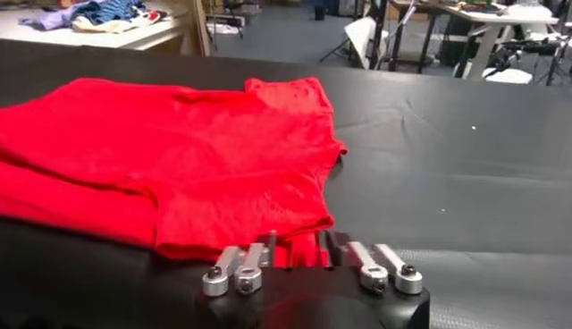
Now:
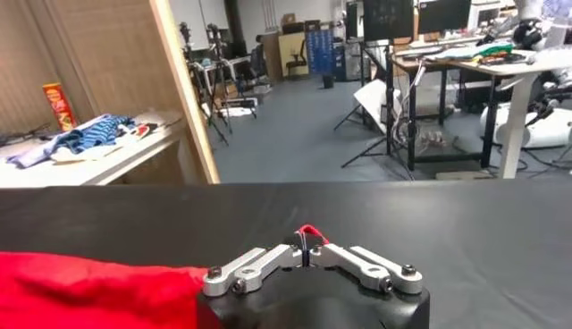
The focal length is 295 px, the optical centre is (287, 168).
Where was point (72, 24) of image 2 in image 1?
out of view
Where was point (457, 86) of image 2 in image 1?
[441, 37]
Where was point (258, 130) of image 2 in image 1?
[244, 51]
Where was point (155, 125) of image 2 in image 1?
[165, 14]
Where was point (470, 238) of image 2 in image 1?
[411, 97]
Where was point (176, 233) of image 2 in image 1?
[215, 79]
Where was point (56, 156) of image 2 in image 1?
[77, 23]
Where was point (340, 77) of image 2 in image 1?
[332, 10]
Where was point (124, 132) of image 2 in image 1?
[138, 14]
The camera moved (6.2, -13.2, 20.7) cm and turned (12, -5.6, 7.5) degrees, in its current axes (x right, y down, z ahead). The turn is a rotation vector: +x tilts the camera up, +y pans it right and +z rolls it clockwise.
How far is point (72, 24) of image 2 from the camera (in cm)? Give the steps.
Match in image 1: out of view, so can't triangulate
Estimated depth ≈ 127.2 cm
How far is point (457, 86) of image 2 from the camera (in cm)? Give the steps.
Match in image 1: (441, 37)
Lens distortion: small
Without the rotation = (441, 37) rotated by (-12, 5.6, -7.5) degrees = (452, 81)
Shift in x = 452 - 457 = -5 px, too small to triangulate
Estimated depth ≈ 334.4 cm
